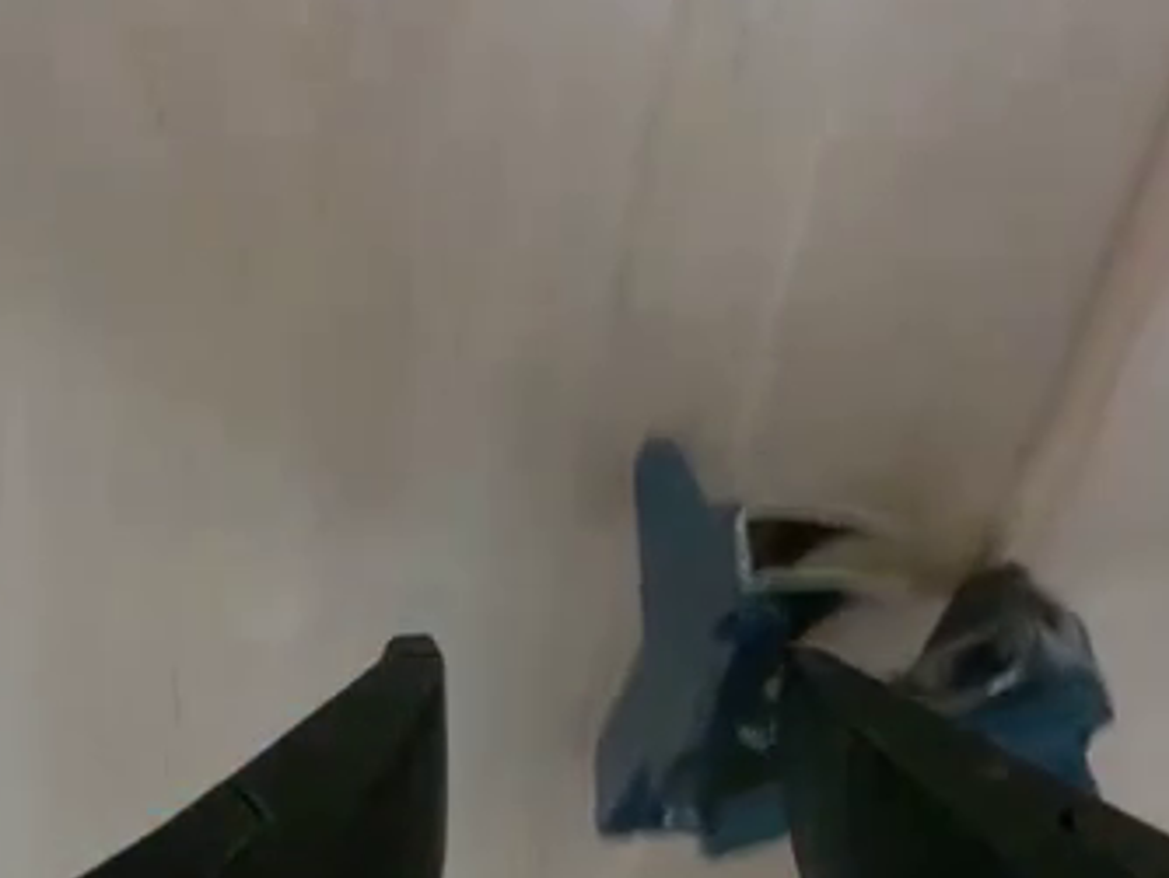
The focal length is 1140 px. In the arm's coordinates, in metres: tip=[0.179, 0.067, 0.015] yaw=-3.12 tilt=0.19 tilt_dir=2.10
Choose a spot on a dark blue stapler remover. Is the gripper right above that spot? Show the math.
Dark blue stapler remover: pixel (687, 690)
Where the gripper would land: (590, 591)
Gap right in the image ≈ 0.009 m
Gap up in the image ≈ -0.007 m
Image right, in the arm's axes = (cos(yaw), sin(yaw)) = (cos(-3.12), sin(-3.12)) = (-1.000, -0.022)
Image up, in the arm's axes = (-sin(yaw), cos(yaw)) = (0.022, -1.000)
Move = gap right · image right + gap up · image up = 0.009 · (-1.000, -0.022) + (-0.007) · (0.022, -1.000) = (-0.009, 0.007) m
Target = tip + move = (0.179, 0.067) + (-0.009, 0.007) = (0.170, 0.074) m
Distance to move = √((-0.009)² + 0.007²) = 0.011 m
Lined up (within 0.02 m)? 0.011 < 0.02, so yes
